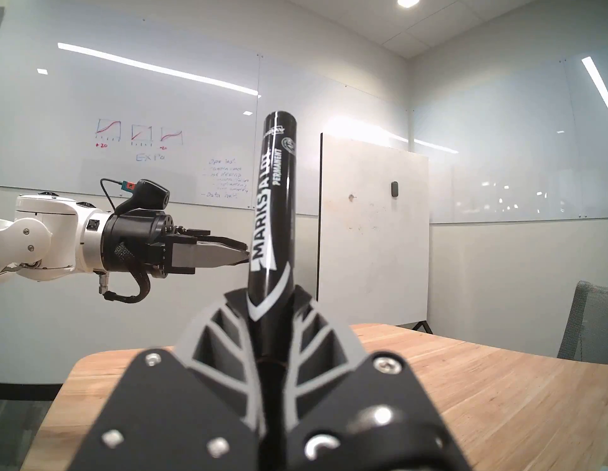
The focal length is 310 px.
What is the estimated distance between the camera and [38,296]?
1429mm

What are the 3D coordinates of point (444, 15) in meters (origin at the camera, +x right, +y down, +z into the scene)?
(1.278, -1.911, 2.435)

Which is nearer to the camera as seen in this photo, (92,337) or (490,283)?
(92,337)

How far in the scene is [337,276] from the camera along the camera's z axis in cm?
230.4

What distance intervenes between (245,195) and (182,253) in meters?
1.89

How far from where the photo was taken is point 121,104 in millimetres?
1672

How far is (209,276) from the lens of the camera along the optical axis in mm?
1977

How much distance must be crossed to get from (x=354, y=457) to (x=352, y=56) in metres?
3.19

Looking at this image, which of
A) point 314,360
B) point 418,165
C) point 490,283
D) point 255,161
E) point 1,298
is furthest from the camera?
point 418,165

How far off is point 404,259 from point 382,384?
2739 mm

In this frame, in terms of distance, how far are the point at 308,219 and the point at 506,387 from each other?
6.460ft

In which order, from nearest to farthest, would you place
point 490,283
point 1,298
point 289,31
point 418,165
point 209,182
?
point 1,298 < point 209,182 < point 289,31 < point 490,283 < point 418,165

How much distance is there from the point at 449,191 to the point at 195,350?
3.10 meters

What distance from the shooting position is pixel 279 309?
115 millimetres

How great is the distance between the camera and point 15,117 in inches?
52.32

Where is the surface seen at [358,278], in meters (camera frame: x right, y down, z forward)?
(0.424, 0.328, 2.407)

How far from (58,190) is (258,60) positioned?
65.48 inches

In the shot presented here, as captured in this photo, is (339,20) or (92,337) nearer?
(92,337)

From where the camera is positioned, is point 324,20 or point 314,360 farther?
point 324,20

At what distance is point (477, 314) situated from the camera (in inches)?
101.33

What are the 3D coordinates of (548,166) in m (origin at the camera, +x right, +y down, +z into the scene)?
(1.829, -0.490, 2.135)

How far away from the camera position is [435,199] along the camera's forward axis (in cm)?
295.1

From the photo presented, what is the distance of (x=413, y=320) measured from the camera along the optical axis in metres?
2.77
